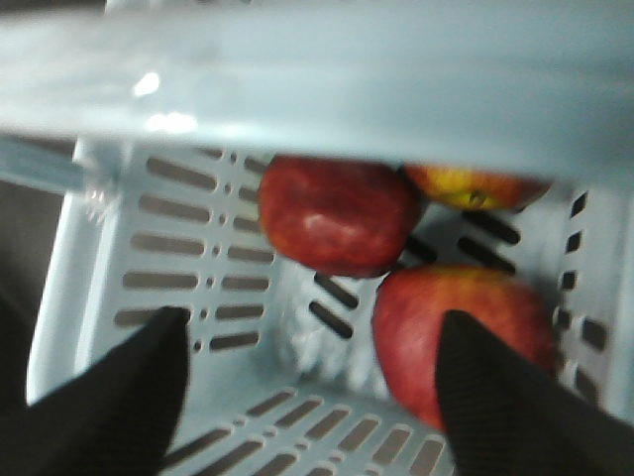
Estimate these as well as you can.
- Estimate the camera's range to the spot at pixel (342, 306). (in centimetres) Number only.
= 29.6
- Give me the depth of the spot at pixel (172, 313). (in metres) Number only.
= 0.109
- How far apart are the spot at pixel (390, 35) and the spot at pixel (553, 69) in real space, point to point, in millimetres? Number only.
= 22
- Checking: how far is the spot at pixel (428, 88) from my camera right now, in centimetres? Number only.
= 6.8
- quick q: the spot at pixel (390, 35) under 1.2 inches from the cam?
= no
